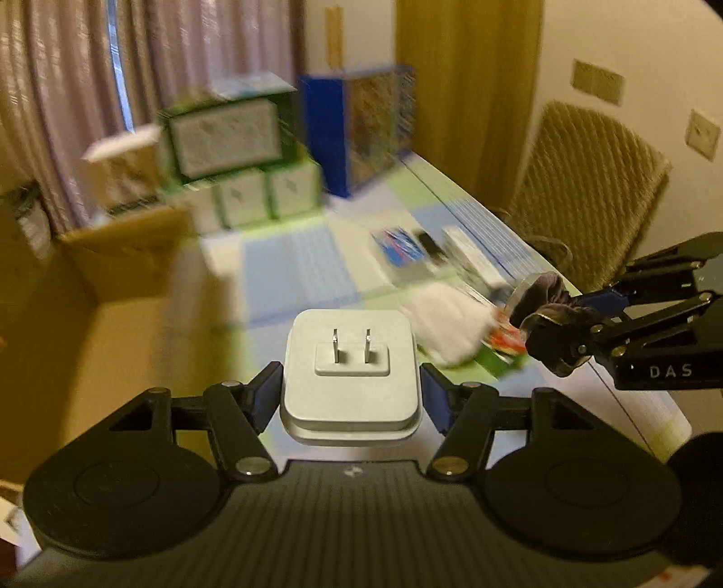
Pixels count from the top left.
[request] Where along the depth axis is the white cloth, counting from the camera?
(A) 56.1 centimetres
(B) 34.1 centimetres
(C) 92.3 centimetres
[reply] (B) 34.1 centimetres
[request] Which of the open cardboard box and the white two-prong power adapter is at the greater distance from the camera?
(A) the open cardboard box
(B) the white two-prong power adapter
[reply] (A) the open cardboard box
[request] Looking at this photo, what's the depth of the quilted chair?
(A) 73.3 centimetres
(B) 39.3 centimetres
[reply] (A) 73.3 centimetres
[request] Give me the width of the white two-prong power adapter, please.
(A) 8.6 centimetres
(B) 3.5 centimetres
(C) 2.2 centimetres
(D) 5.4 centimetres
[reply] (D) 5.4 centimetres
